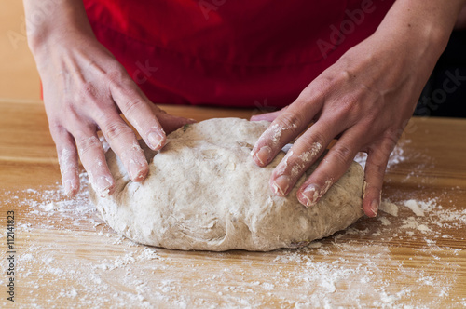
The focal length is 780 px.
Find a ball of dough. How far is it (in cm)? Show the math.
Pixel: (220, 194)
Edges: (89, 189), (360, 204)
Apparent size = sqrt((360 - 89)^2 + (204 - 189)^2) = 271 px
True size ≈ 27.0 cm
Distance from the camera = focal length * true size / apparent size = 780 * 27.0 / 271 = 77.7 cm
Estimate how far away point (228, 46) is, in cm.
103.9
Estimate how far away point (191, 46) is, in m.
1.048
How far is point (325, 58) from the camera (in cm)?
105.7
